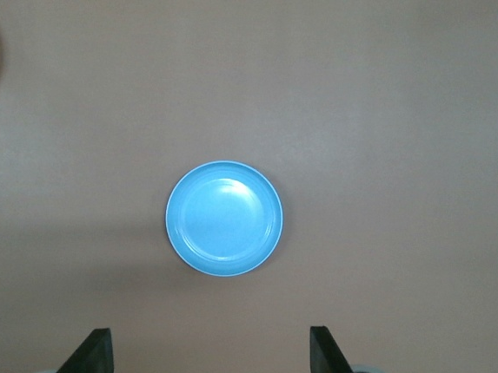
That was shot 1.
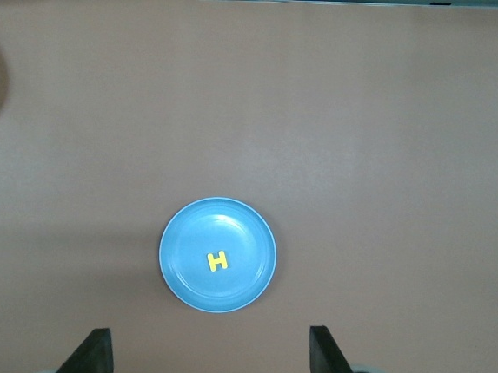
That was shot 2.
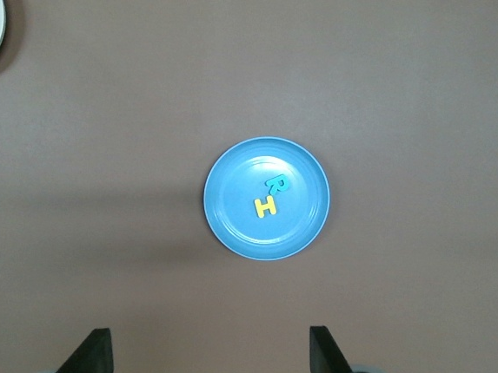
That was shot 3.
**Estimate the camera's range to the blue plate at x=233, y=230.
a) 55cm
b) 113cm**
a) 55cm

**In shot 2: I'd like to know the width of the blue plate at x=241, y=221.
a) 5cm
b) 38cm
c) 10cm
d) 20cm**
d) 20cm

